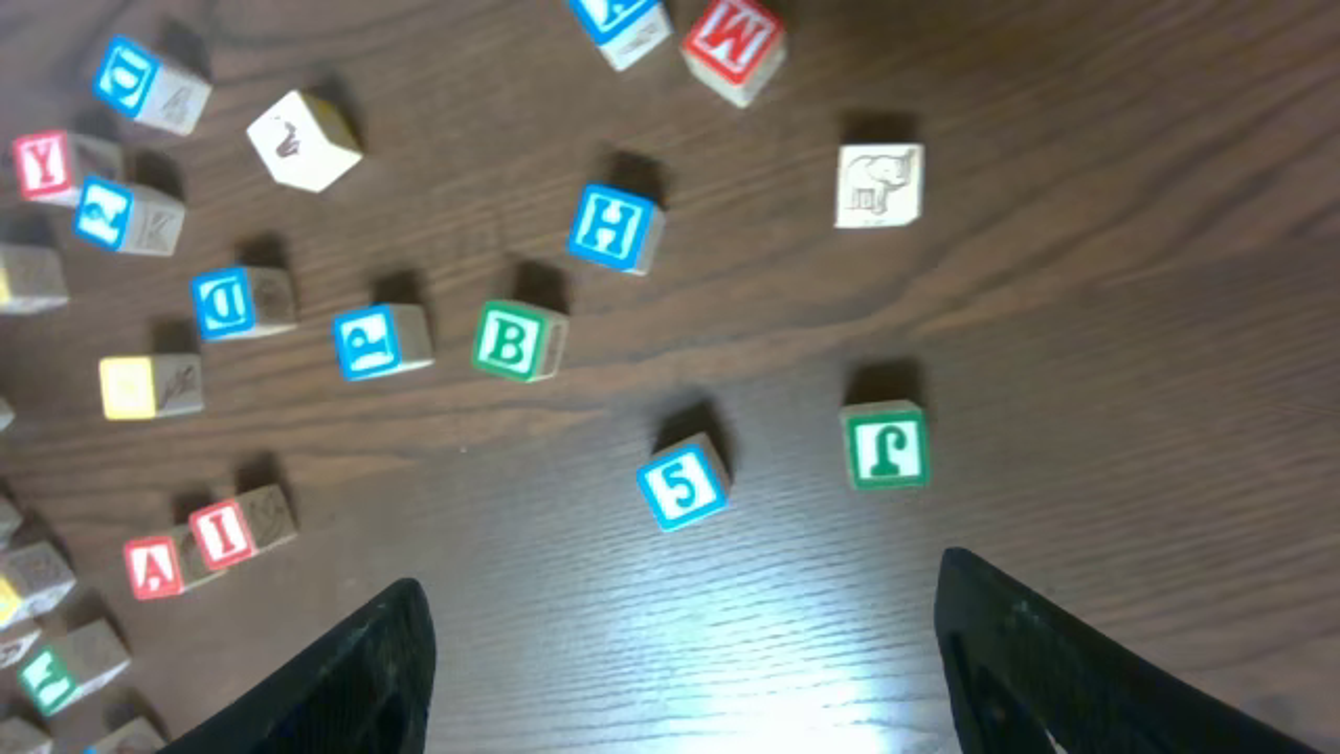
The green block located at 882,426 less wide than 1.7 inches? (yes/no) -> yes
What's nearer the camera in this picture, the yellow block located at 128,369 or the blue-edged block located at 616,233? Tell me briefly. -> That's the blue-edged block.
